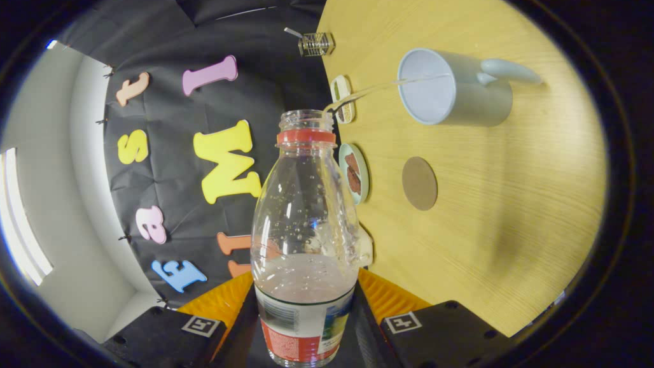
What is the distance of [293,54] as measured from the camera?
743mm

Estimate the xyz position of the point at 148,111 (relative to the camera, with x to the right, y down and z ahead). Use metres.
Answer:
(-0.918, -0.457, 0.727)

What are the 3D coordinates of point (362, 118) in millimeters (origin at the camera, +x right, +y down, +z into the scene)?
(103, -208, 547)

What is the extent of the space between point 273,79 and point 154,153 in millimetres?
729

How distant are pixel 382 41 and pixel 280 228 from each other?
40.8cm

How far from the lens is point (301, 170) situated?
98 millimetres

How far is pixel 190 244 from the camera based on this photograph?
882 millimetres

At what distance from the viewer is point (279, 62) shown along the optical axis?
0.746 m

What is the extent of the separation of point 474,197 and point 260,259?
0.247 m

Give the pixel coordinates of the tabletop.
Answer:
(499,218)

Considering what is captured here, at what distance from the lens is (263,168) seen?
82.6 cm

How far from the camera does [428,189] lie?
1.051 feet

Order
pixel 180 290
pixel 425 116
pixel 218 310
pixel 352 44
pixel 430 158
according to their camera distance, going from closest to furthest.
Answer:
1. pixel 218 310
2. pixel 425 116
3. pixel 430 158
4. pixel 352 44
5. pixel 180 290

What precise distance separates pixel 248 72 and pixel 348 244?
37.02 inches

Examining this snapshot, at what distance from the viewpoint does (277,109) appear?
0.785 metres

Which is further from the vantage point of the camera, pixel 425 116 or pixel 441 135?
pixel 441 135

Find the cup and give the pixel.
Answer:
[452, 88]

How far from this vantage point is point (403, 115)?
341 millimetres

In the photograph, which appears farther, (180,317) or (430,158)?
(430,158)
